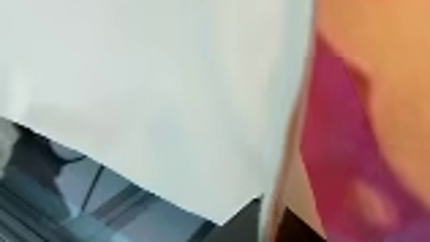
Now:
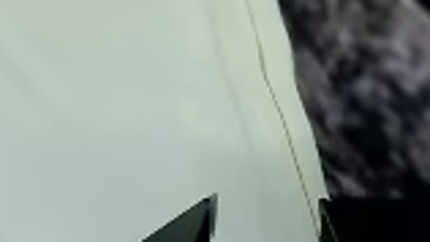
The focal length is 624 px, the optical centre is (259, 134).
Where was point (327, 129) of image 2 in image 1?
moved
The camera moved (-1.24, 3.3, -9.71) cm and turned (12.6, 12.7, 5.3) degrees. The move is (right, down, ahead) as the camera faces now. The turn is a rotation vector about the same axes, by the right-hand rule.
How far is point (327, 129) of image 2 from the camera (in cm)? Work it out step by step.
Same point in image 1: it moved, so can't triangulate
Estimated depth: about 23.8 cm
